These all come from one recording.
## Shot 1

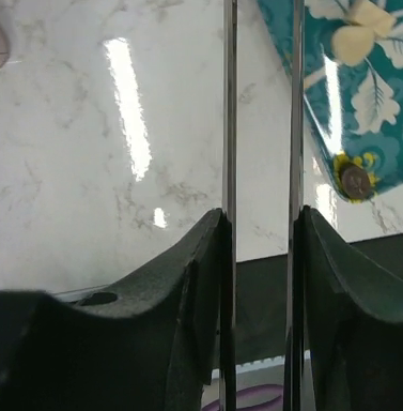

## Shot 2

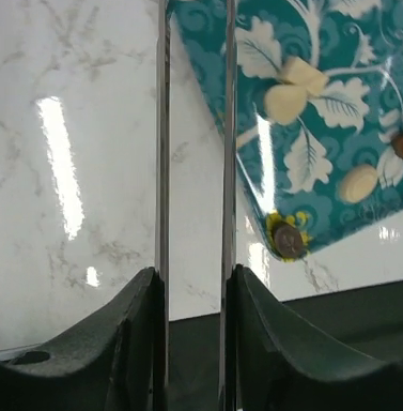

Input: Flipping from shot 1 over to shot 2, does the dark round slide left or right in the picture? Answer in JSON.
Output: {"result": "left"}
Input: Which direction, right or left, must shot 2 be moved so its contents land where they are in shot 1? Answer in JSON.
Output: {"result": "right"}
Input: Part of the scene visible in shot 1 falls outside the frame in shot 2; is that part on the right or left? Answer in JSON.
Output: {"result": "left"}
